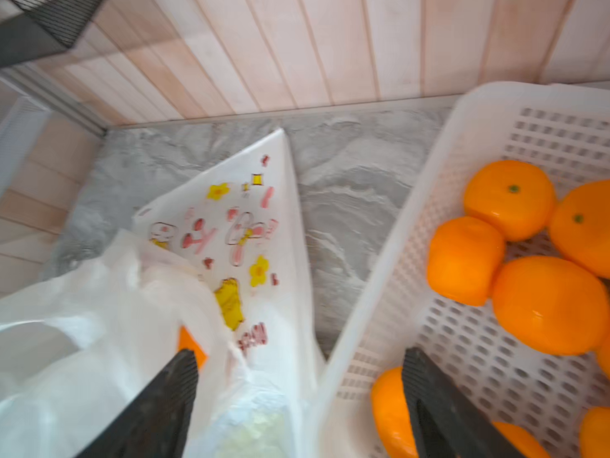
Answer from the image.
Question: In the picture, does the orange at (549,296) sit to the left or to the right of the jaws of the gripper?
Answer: Right

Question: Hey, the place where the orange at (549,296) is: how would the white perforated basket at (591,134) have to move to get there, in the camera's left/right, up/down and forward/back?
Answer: 64 mm to the left / 125 mm down / 30 mm back

